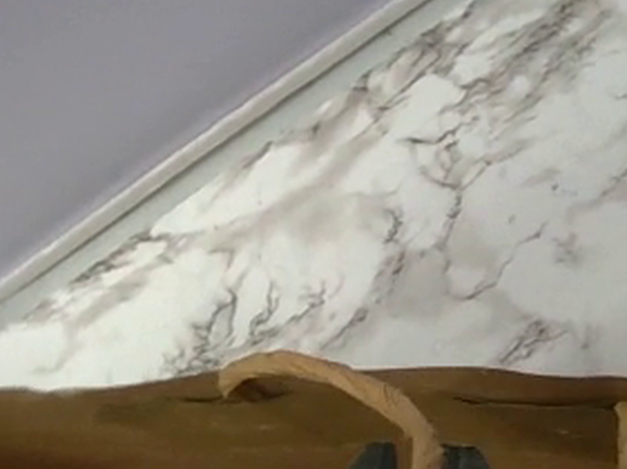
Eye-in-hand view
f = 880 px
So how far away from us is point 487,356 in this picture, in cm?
approx. 41.4 centimeters
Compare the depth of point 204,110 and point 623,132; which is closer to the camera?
point 623,132
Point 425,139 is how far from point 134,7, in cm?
approx. 16.2 centimeters
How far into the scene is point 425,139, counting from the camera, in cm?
approx. 47.7 centimeters
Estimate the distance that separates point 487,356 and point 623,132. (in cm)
approx. 12.8 centimeters
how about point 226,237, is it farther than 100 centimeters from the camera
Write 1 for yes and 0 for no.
0
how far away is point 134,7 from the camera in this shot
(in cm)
approx. 48.5 centimeters
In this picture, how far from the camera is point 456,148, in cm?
approx. 46.5 centimeters
